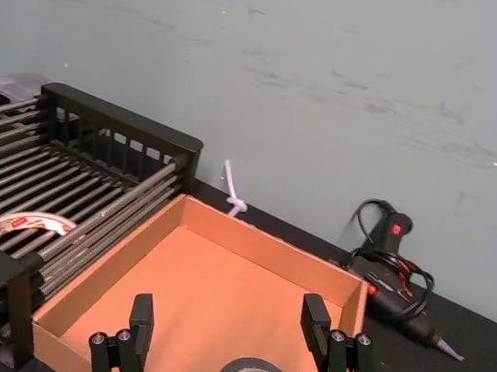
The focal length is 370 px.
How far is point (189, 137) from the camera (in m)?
0.41
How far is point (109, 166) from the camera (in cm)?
45.0
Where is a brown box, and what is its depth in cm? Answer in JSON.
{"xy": [226, 283], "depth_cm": 35.9}
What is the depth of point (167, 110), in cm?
50.0
